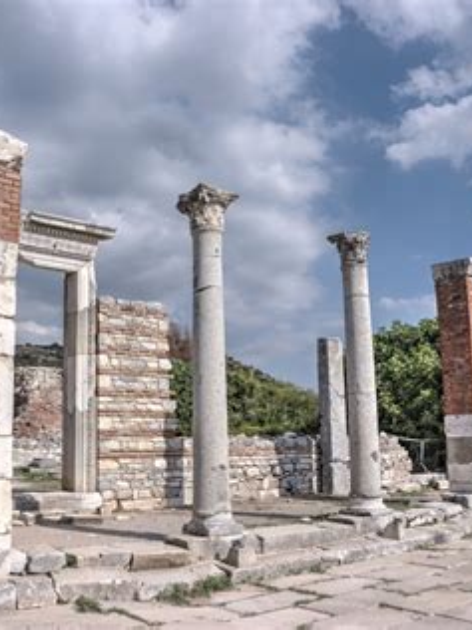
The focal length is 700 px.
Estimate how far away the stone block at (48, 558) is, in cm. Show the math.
Opposite edges: (27, 560), (66, 560)
Real size: about 36.6 cm
Apparent size = 66 - 27 = 39 px
Distance = focal length * real size / apparent size = 700 * 36.6 / 39 = 656.9 cm
